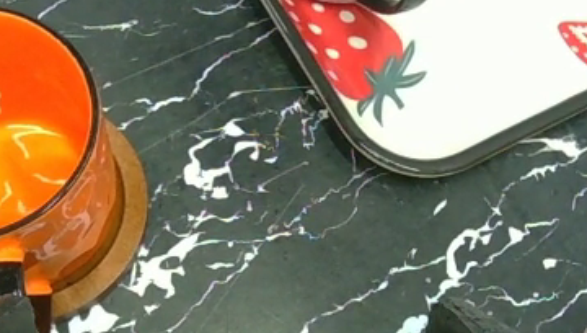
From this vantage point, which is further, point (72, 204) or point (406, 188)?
point (406, 188)

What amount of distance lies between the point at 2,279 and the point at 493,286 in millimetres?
222

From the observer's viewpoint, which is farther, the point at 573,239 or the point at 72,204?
the point at 573,239

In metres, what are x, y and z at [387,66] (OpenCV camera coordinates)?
(0.048, -0.051, 0.373)

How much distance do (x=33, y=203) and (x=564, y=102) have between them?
0.865ft

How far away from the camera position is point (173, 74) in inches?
14.12

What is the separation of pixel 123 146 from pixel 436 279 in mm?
160

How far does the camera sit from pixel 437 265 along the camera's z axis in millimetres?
337

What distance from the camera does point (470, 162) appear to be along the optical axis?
34.4cm

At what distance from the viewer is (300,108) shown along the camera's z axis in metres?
0.361

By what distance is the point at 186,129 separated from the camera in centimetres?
34.8

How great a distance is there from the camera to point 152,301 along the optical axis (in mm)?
312

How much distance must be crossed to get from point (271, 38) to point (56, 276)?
0.168 meters

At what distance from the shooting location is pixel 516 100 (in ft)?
1.225

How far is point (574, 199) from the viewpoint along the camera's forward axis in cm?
36.1

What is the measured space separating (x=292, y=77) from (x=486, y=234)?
0.409ft

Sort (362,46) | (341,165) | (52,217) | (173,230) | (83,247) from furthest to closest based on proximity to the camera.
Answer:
(362,46) → (341,165) → (173,230) → (83,247) → (52,217)

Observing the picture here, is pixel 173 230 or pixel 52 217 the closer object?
pixel 52 217

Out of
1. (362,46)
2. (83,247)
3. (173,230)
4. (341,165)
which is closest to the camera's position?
(83,247)

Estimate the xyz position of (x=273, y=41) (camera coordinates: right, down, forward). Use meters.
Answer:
(-0.011, -0.064, 0.375)

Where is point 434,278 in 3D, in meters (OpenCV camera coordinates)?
(0.066, 0.053, 0.334)

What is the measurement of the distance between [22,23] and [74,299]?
0.382 ft

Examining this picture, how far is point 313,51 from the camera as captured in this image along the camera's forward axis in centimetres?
36.2
